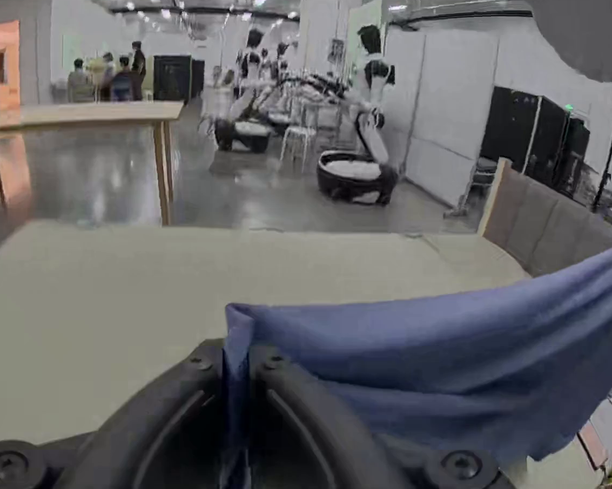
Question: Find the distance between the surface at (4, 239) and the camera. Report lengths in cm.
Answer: approx. 129 cm

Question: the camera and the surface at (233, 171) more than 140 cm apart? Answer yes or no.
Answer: yes

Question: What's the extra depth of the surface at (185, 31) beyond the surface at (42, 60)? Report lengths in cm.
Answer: approx. 201 cm

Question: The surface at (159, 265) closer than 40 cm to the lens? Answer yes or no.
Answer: no

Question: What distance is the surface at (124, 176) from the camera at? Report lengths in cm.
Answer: approx. 260 cm

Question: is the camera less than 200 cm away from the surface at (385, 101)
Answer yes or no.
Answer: no

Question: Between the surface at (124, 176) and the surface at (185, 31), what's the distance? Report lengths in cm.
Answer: approx. 556 cm

